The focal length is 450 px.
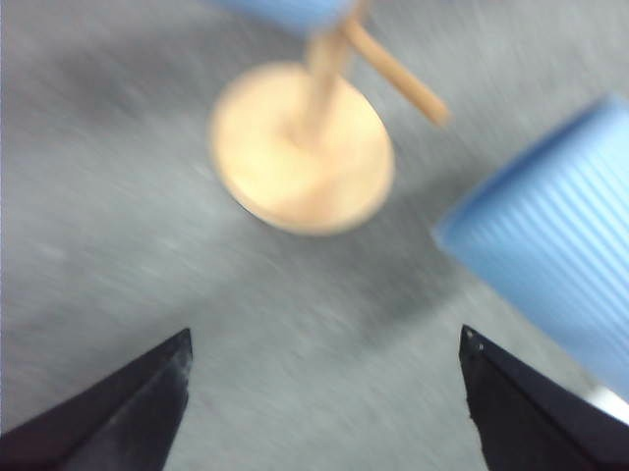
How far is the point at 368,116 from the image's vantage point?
40.1 cm

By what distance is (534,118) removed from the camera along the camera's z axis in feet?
1.49

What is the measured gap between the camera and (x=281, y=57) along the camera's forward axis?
42.4 cm

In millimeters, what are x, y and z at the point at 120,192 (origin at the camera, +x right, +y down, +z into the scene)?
(-161, -33, 349)

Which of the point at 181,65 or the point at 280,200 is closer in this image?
the point at 280,200

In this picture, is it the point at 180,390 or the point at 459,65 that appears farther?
the point at 459,65

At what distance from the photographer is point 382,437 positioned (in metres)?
0.32

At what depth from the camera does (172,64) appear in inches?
15.75

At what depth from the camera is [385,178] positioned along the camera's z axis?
383mm

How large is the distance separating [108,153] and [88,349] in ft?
0.50

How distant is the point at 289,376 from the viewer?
0.32m

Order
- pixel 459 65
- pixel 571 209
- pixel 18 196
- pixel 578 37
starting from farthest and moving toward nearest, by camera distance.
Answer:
pixel 578 37, pixel 459 65, pixel 18 196, pixel 571 209

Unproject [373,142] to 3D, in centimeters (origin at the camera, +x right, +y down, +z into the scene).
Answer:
(4.1, -8.1, 39.3)

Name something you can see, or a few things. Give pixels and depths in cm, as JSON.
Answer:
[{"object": "hanging cup", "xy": [555, 255], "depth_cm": 17.5}]

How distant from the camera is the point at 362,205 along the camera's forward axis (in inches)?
14.54

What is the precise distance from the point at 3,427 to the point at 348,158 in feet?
1.01

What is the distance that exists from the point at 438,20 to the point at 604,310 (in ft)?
1.31

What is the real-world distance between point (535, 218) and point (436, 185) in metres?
0.23
